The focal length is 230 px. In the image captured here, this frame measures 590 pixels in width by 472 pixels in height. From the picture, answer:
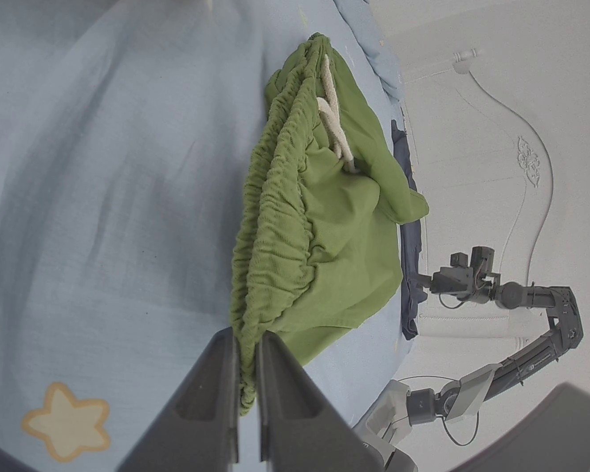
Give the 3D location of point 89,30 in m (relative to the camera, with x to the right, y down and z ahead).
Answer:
(-0.082, -0.087, 0.048)

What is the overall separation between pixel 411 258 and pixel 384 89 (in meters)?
0.616

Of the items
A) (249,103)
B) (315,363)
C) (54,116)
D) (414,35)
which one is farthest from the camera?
(414,35)

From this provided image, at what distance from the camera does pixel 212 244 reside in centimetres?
10.9

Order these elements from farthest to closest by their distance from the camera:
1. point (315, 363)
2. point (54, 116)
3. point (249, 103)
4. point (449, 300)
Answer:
point (449, 300)
point (315, 363)
point (249, 103)
point (54, 116)

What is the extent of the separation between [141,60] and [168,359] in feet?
0.459

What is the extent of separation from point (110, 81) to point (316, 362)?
9.42 inches

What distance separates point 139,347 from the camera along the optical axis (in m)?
0.075

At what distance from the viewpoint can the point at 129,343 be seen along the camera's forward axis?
7.2cm

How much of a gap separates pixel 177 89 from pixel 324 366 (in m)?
0.244

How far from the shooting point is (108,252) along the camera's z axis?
0.219 feet

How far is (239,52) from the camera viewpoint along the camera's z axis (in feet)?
0.425

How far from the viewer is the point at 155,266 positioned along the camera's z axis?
8.4cm

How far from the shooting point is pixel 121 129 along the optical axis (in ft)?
0.227

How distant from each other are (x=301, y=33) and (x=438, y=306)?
1019 millimetres

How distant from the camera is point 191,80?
98 millimetres

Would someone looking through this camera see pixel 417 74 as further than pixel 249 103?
Yes

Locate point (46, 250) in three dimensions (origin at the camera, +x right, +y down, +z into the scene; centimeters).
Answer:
(-7.9, 0.7, 4.8)

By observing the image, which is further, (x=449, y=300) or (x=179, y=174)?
(x=449, y=300)

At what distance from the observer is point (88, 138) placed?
0.058 meters

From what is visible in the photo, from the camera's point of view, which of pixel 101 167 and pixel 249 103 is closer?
pixel 101 167

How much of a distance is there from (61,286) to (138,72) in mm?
97

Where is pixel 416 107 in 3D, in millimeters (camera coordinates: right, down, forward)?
(679, -660, 1076)
